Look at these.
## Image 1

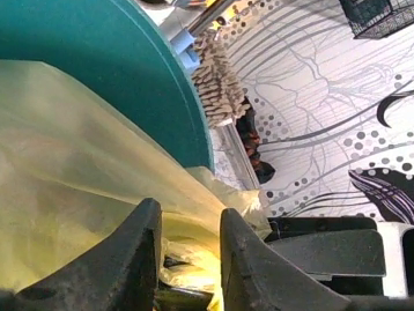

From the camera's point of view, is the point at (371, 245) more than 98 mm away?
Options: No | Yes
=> Yes
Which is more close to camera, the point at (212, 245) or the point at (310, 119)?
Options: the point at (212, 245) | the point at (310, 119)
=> the point at (212, 245)
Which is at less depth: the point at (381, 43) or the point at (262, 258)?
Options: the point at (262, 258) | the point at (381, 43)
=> the point at (262, 258)
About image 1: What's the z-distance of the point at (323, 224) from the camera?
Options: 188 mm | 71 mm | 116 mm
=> 188 mm
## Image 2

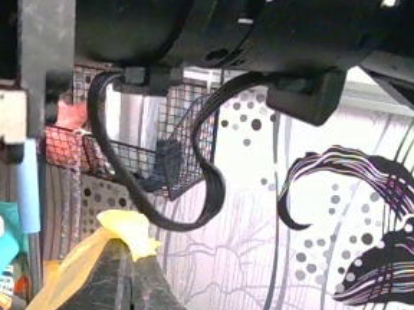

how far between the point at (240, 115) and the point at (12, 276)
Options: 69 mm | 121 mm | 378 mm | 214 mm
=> 378 mm
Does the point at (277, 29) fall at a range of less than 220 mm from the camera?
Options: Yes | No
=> Yes
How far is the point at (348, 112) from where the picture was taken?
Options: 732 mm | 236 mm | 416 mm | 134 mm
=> 732 mm
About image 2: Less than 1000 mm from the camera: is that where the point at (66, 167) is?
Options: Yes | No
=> Yes
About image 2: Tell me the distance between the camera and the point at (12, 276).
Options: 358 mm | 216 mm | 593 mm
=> 593 mm
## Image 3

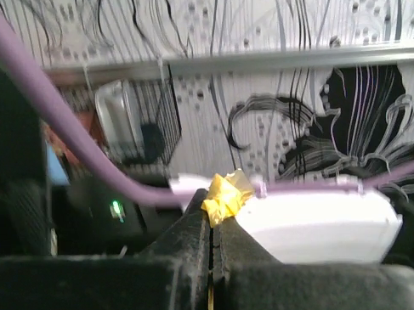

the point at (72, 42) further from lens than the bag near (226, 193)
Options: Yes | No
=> Yes
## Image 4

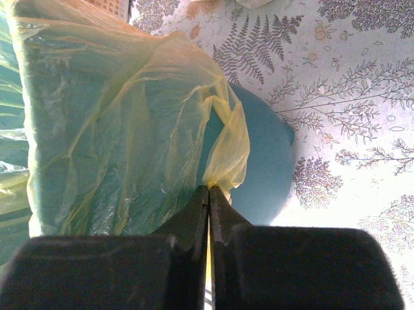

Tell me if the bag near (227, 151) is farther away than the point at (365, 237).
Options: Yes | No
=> Yes
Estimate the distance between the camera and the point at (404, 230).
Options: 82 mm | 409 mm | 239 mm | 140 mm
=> 239 mm
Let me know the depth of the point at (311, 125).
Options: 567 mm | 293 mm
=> 293 mm
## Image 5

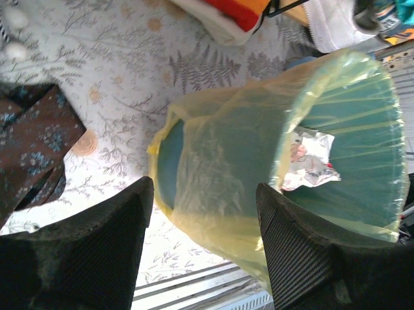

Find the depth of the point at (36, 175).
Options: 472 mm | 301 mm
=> 301 mm
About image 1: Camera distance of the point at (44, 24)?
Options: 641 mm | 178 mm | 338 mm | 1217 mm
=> 338 mm
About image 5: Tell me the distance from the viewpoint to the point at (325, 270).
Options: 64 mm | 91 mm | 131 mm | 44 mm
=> 64 mm
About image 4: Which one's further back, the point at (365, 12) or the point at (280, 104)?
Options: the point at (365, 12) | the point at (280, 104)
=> the point at (280, 104)
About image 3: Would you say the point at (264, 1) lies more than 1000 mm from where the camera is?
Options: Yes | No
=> No
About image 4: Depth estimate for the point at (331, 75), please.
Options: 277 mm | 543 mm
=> 277 mm
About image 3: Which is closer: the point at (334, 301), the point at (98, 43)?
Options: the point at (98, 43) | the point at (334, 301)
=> the point at (334, 301)
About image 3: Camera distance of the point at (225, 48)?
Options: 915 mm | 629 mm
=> 629 mm
